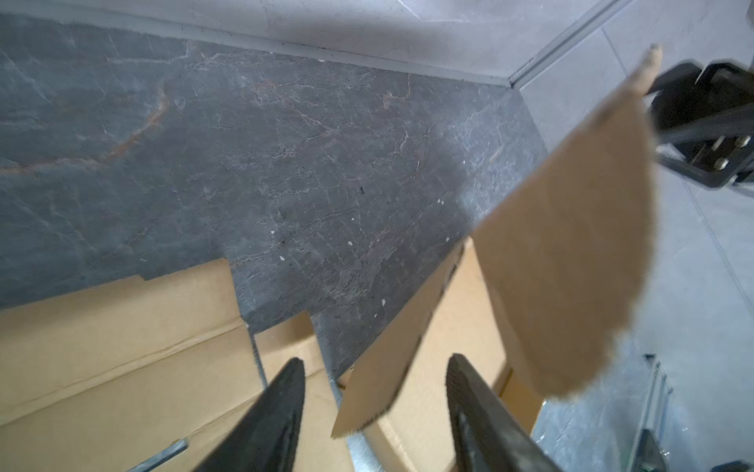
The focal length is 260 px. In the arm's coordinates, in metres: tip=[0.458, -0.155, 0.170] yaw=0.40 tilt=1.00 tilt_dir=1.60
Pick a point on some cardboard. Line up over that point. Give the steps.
Cardboard: at (289, 340)
Going straight down, the gripper lands at: (280, 365)
Gap right in the image ~ 0.002 m
Gap up in the image ~ 0.017 m
Image right, in the arm's axes = (cos(yaw), sin(yaw)) = (cos(0.40), sin(0.40)) = (0.921, 0.389)
Image up, in the arm's axes = (-sin(yaw), cos(yaw)) = (-0.389, 0.921)
Move = gap right * image right + gap up * image up = 0.002 * (0.921, 0.389) + 0.017 * (-0.389, 0.921) = (-0.005, 0.016) m
Target = tip + move = (0.458, -0.155) + (-0.005, 0.016) = (0.453, -0.139) m
Length of the move = sqrt((-0.005)**2 + 0.016**2) = 0.017 m
Lined up before moving (within 0.02 m)? 0.017 < 0.02, so yes
